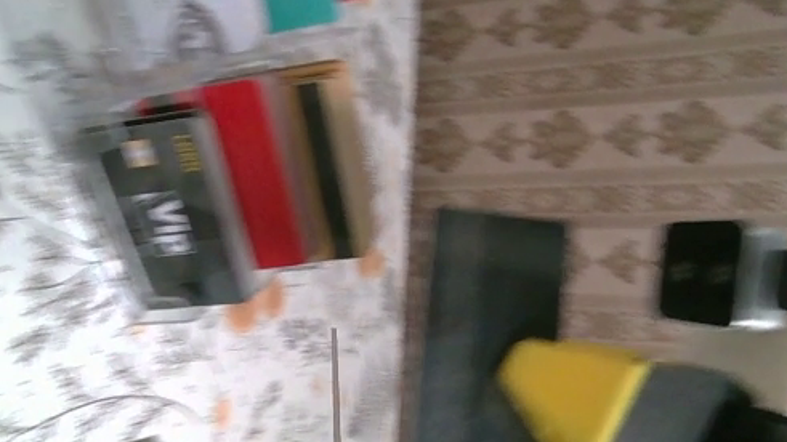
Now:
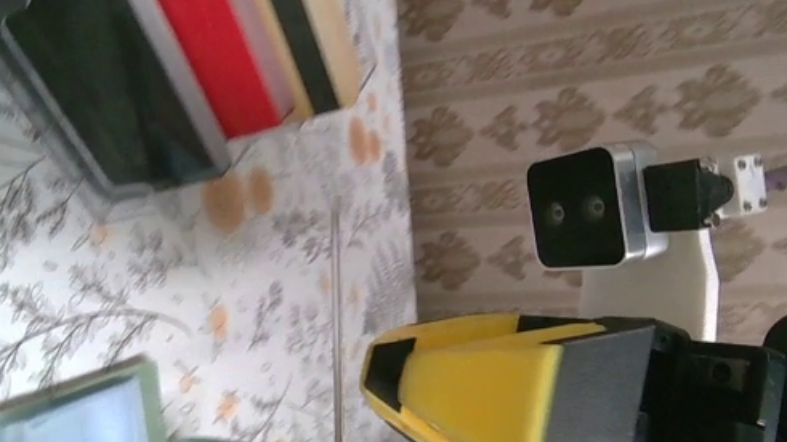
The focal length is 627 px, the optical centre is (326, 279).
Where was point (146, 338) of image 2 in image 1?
[159, 422]
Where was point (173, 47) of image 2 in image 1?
[230, 187]
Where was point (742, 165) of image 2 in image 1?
moved
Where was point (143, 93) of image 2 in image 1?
[199, 220]
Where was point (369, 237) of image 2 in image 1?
[363, 346]
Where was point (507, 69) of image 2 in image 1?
[505, 207]
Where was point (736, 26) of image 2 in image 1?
[710, 198]
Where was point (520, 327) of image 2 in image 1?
moved
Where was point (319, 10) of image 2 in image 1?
[352, 170]
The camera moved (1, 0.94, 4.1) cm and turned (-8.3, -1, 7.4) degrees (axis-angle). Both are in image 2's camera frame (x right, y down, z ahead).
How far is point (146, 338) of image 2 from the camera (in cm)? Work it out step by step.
Match in image 1: (159, 422)
Lens distortion: small
With the camera's turn undone = (159, 422) rotated by (8.3, 1, -7.4) degrees = (188, 348)
Parallax in x = 188 − 146 = 42 px
Pixels from centre = 188 − 326 = -138 px
Depth = (focal length × move right − pixels from centre × move ahead) ÷ parallax = (627 × 1 − (-138) × 4.1) ÷ 42 = (627 − (-565.8)) ÷ 42 = 1192.8 ÷ 42 = 28.4 cm
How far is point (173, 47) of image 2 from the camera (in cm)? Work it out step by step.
Match in image 1: (230, 187)
Lens distortion: small
With the camera's turn undone = (230, 187) rotated by (8.3, 1, -7.4) degrees = (221, 105)
Parallax in y = 105 − 47 = 58 px
Pixels from centre = 105 − 279 = -174 px
Depth = (focal length × move down − pixels from centre × move ahead) ÷ parallax = (627 × 0.94 − (-174) × 4.1) ÷ 58 = (589.38 − (-713.4)) ÷ 58 = 1302.78 ÷ 58 = 22.5 cm
